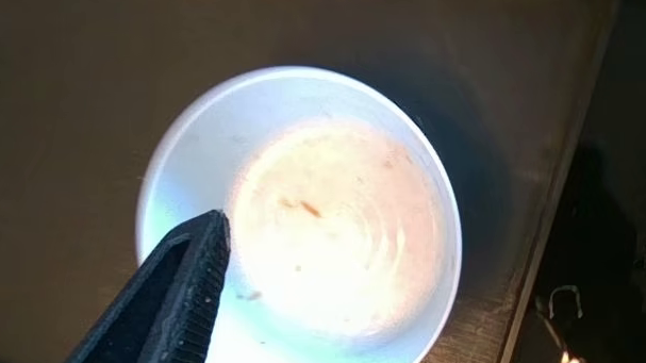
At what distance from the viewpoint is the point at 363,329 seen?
26.4 cm

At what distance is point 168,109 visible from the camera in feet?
0.98

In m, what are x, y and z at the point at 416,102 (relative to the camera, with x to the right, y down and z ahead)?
(0.035, -0.029, 0.261)

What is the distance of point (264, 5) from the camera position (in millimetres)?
283

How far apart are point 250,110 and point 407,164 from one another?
0.203ft

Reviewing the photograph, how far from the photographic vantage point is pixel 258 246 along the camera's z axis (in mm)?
279

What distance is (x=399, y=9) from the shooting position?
0.26m

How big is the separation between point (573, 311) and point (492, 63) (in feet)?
0.31

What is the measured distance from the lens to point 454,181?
256 mm

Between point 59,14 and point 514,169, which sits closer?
point 514,169

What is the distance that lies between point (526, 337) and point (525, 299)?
0.049 feet

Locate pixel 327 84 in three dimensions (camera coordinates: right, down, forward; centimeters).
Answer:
(0.2, -3.3, 25.0)

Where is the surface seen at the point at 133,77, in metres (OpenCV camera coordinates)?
(-0.078, -0.042, 0.304)

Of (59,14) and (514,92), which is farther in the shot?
(59,14)

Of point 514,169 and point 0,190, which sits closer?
point 514,169

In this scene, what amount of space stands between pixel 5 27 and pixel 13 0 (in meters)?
0.01

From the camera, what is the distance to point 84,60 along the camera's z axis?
312 millimetres

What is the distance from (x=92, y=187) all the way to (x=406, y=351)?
0.16m

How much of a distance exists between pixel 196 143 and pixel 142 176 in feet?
0.15

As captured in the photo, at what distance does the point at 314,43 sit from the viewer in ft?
0.90

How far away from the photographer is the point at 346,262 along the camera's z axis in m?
0.27
